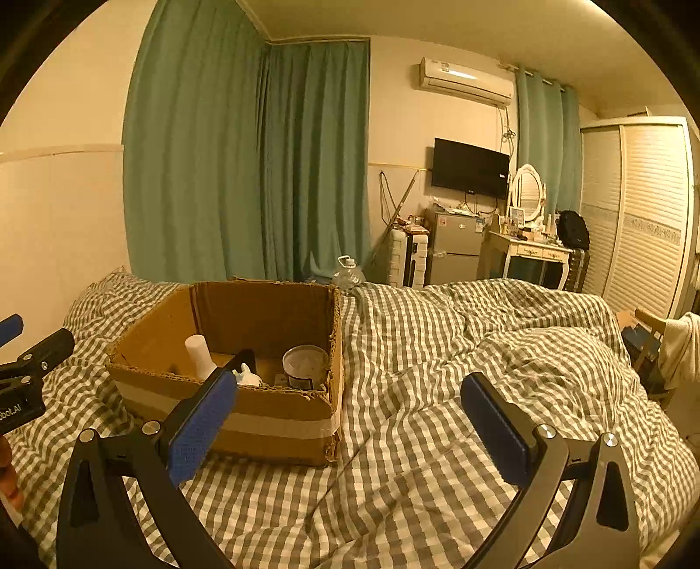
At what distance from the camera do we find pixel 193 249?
4.274 ft

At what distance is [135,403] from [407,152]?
2400 millimetres

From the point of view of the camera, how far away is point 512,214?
2.02 metres

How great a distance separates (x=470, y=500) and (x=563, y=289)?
2.64m

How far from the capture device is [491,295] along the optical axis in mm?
701

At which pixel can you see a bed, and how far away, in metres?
(437, 350), 0.495 metres

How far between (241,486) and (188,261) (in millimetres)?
1327

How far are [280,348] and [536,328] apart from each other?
55.9cm

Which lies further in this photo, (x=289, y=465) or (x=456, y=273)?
(x=456, y=273)

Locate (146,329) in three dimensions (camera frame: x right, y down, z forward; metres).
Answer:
(-0.285, 0.050, 0.301)

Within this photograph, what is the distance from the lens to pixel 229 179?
1593 mm

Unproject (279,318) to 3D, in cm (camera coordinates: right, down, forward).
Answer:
(-11.6, 4.2, 44.2)

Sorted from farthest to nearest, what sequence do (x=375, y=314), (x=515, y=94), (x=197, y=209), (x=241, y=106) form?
(x=515, y=94)
(x=241, y=106)
(x=197, y=209)
(x=375, y=314)

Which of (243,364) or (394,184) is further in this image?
(394,184)

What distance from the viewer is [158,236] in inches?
39.65

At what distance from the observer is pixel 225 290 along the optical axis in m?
0.42

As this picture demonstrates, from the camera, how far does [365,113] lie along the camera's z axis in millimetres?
1940

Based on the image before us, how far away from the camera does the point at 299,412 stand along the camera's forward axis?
224 mm
